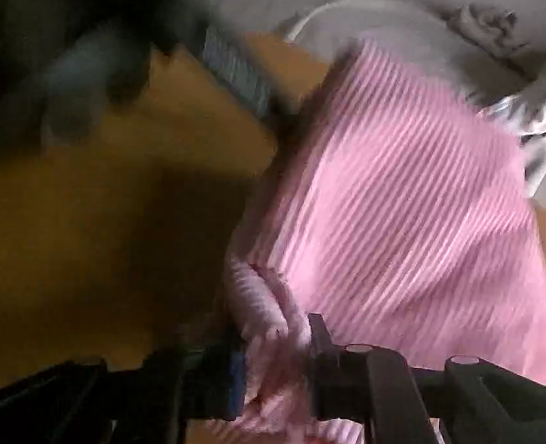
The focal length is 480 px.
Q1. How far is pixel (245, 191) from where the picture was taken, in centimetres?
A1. 28.4 cm

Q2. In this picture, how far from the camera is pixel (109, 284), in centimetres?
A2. 20.3 cm

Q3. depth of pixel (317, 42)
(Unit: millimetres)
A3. 1064 mm

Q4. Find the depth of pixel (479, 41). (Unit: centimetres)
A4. 124.2 cm

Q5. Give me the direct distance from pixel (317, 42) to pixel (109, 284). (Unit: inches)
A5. 38.7 in

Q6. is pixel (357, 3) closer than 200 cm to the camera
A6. yes

